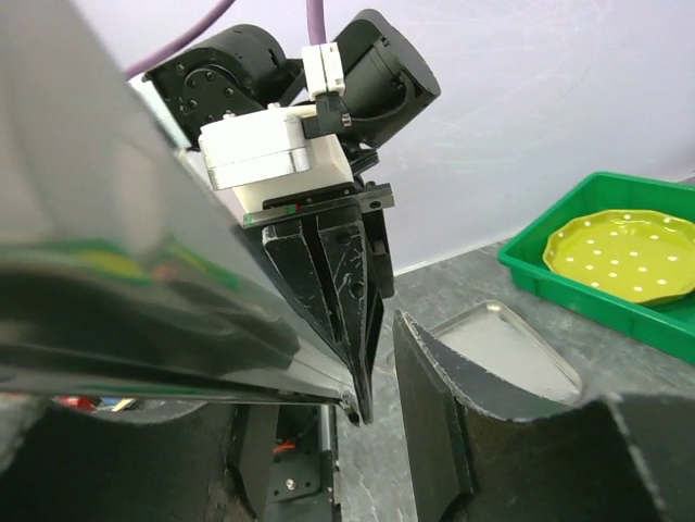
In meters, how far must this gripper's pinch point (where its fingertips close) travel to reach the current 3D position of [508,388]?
0.075

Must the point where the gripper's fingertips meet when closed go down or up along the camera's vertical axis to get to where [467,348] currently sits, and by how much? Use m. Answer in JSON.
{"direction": "down", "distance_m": 0.095}

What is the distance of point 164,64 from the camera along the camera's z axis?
25.1cm

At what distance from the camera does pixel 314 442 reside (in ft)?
1.727

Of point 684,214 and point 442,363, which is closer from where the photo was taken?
point 442,363

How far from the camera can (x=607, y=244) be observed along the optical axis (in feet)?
1.994

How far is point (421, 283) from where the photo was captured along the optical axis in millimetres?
702

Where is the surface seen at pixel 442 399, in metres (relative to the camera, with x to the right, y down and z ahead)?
(0.018, 0.025, 0.078)

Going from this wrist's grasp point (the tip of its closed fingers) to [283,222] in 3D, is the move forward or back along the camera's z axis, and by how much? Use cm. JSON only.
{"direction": "forward", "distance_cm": 6.7}

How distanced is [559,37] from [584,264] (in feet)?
1.085

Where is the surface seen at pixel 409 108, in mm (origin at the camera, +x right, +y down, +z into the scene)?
(39, -92, 255)

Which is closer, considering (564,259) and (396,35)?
(396,35)

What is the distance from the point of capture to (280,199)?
8.69 inches

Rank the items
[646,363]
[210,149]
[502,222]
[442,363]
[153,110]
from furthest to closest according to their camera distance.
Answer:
[502,222], [646,363], [153,110], [210,149], [442,363]

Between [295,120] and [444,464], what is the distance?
13.7 centimetres

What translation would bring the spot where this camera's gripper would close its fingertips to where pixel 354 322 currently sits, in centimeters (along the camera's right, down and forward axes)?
(0.7, 1.2, 8.1)

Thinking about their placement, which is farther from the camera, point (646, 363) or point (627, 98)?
point (627, 98)

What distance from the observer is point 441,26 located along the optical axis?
1.944 ft

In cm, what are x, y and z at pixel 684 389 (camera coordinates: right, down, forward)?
(34.8, 13.1, 43.1)

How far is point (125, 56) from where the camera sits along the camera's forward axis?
520 mm

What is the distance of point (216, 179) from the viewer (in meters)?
0.172

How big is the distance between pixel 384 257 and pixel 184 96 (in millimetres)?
158

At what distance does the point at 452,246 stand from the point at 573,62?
1.116 feet

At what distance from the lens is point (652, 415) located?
0.033m

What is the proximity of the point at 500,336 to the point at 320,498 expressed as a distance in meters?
0.300

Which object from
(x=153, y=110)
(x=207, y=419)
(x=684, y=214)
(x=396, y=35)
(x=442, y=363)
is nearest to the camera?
(x=207, y=419)

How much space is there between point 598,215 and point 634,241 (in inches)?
2.55
